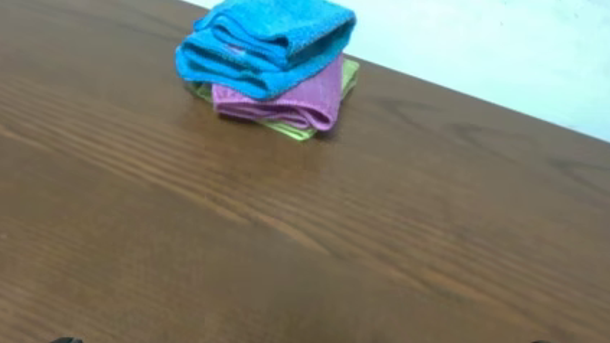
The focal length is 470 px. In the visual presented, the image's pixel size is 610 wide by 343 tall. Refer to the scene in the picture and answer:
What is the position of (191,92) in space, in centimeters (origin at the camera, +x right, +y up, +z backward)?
(-10.9, 7.5, -45.4)

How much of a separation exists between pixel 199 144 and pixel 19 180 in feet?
0.442

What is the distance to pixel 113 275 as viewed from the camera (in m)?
0.272

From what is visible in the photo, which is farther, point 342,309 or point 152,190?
point 152,190

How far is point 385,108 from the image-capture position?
515mm

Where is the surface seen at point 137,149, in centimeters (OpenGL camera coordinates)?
(-13.2, 1.7, -36.9)

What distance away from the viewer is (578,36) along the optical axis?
21.92 inches

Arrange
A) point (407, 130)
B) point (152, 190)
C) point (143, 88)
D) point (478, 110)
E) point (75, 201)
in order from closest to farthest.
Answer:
point (75, 201), point (152, 190), point (143, 88), point (407, 130), point (478, 110)

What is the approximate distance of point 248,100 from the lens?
1.284 feet

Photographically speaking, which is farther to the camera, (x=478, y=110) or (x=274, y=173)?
(x=478, y=110)

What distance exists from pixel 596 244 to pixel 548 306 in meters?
0.112

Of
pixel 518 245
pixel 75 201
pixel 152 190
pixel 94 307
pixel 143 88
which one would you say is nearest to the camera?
pixel 94 307

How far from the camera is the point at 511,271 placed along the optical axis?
354mm

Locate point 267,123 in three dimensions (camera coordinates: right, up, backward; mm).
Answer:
(-34, 43, -425)

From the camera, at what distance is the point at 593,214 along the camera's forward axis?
443 millimetres

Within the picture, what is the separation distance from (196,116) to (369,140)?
0.539 feet

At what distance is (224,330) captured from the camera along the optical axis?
259mm

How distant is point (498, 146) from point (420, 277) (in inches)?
9.55

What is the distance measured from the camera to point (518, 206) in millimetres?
425

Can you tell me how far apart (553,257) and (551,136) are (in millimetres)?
228

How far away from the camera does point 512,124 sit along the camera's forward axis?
1.831 ft

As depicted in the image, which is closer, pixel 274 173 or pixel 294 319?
pixel 294 319

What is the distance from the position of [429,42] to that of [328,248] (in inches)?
14.97
